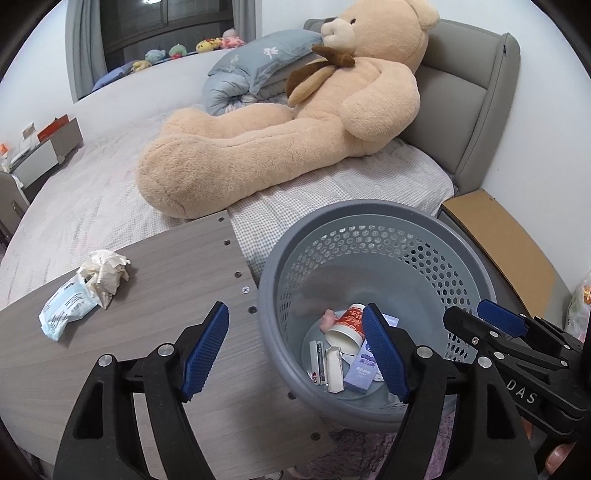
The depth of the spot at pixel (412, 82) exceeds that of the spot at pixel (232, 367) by 24 cm.
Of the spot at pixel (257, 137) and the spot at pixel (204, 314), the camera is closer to the spot at pixel (204, 314).
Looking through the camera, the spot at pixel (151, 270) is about 24 cm away.
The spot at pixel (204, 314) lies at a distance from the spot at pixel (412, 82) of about 67 cm.
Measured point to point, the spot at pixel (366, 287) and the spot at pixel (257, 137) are 39 cm apart.
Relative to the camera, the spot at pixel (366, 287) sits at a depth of 40 cm.
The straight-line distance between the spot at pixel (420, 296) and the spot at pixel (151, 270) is 38 cm.
